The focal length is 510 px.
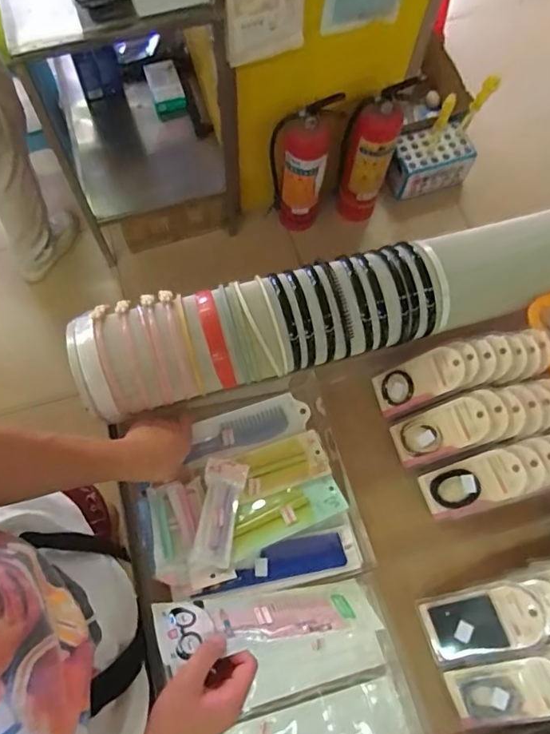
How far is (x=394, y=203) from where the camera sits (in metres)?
2.18

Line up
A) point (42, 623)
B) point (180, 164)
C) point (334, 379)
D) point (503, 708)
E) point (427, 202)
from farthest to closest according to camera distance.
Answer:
1. point (427, 202)
2. point (180, 164)
3. point (334, 379)
4. point (503, 708)
5. point (42, 623)

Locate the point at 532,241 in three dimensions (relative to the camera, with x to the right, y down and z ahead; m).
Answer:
(0.367, -0.177, 0.763)

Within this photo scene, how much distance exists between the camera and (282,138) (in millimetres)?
1590

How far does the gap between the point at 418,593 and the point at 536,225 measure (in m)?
0.55

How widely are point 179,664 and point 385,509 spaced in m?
0.38

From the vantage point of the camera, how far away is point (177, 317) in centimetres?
67.0

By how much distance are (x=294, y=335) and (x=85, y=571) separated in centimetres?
39.5

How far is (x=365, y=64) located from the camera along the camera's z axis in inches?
59.51

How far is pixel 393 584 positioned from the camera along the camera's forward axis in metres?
0.71

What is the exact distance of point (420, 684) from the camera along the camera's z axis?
666mm

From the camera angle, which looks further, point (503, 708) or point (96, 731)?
point (503, 708)

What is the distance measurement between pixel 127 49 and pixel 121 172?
1.449ft

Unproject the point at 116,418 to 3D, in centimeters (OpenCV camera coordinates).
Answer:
(-22.4, 7.5, 69.7)

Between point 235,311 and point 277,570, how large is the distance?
0.36 meters

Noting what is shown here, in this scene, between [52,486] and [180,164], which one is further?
[180,164]

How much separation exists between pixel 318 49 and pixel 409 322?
1.06 metres

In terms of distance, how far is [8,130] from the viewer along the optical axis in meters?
1.27

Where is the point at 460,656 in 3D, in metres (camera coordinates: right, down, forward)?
(0.240, 0.380, 0.659)

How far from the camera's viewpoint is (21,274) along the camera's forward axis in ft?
6.18

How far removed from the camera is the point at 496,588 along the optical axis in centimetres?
65.6

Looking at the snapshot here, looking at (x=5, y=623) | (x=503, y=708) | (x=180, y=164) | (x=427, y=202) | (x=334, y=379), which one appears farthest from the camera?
(x=427, y=202)
